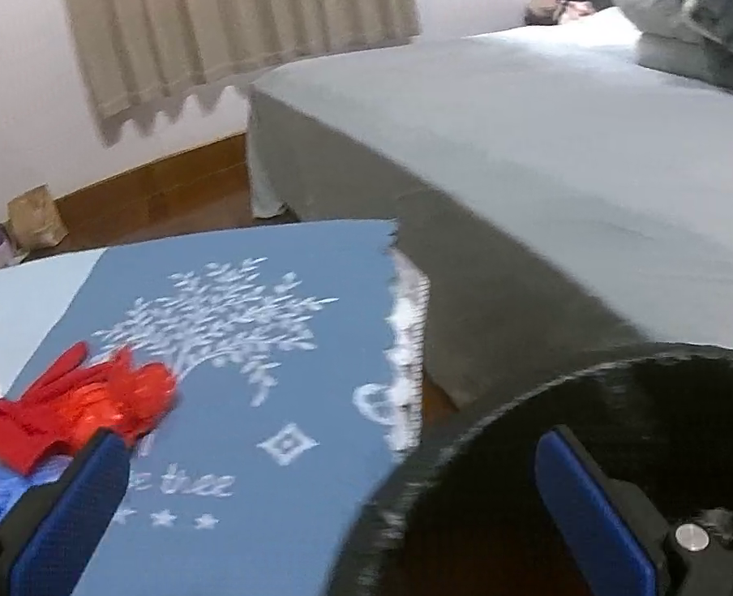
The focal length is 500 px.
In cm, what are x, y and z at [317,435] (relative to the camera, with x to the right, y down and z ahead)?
(-2.8, 8.0, 27.9)

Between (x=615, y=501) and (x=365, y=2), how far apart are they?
2349 millimetres

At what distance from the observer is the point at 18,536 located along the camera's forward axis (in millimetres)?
61

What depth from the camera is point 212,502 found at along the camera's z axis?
9.74 inches

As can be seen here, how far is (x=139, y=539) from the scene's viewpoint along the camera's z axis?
0.23m

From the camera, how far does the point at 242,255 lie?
460 mm

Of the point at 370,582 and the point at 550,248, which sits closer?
the point at 370,582

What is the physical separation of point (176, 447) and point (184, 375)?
0.214 ft

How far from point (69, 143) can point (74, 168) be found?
0.393ft

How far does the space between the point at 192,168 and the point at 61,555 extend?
88.19 inches

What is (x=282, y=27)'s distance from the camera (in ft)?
6.23

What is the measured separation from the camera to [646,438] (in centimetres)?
25.9

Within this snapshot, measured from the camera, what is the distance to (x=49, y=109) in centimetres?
169.0

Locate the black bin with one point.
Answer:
(657,414)

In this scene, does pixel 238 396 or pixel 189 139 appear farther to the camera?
pixel 189 139

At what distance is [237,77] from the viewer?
198.6 cm

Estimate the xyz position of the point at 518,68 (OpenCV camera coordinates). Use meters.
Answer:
(0.415, -0.612, 1.191)

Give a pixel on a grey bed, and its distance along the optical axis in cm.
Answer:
(615, 170), 60.2 cm

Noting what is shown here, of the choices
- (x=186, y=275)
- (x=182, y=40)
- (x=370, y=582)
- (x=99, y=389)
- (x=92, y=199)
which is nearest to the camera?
(x=370, y=582)
